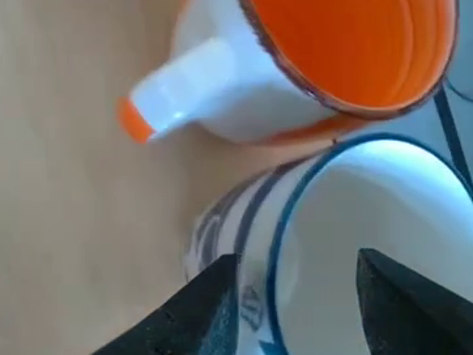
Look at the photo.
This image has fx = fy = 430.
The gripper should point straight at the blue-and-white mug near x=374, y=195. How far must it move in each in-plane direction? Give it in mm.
31 millimeters right, 9 millimeters up
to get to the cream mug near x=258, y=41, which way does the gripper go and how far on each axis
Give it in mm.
8 millimeters left, 57 millimeters up, 30 millimeters forward
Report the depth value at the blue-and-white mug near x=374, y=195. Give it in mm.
144 millimeters
